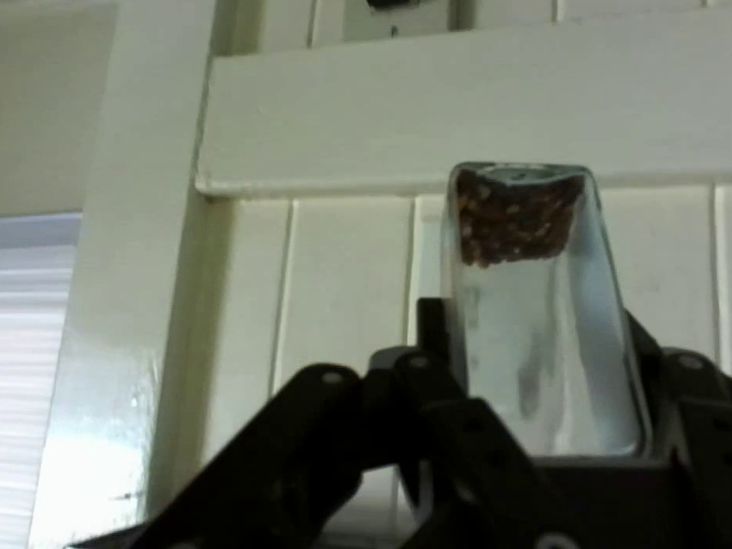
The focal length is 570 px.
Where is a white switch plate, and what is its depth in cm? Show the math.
Pixel: (422, 19)
Opposite edges: (344, 15), (453, 15)
Size in the image = 453 - 344 = 109 px
True size: about 7.6 cm
Distance = focal length * true size / size in the image = 570 * 7.6 / 109 = 39.7 cm
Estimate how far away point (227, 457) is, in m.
0.094
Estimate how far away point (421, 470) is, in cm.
10.6
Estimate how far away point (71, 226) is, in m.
0.537
